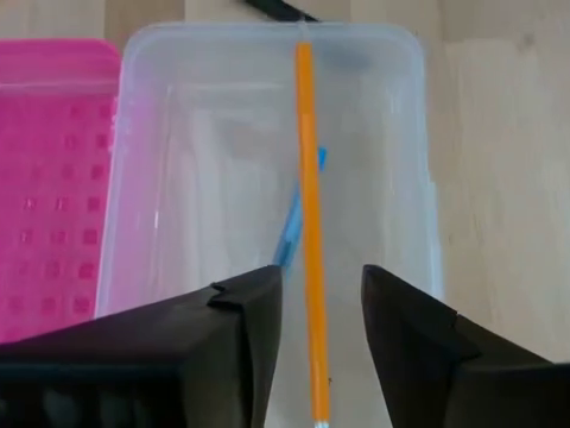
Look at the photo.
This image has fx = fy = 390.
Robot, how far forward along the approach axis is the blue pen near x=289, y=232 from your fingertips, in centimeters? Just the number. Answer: 7
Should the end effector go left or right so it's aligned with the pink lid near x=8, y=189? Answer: left
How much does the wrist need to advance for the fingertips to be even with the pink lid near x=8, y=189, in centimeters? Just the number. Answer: 10
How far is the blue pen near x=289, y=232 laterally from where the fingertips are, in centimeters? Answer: left: 1
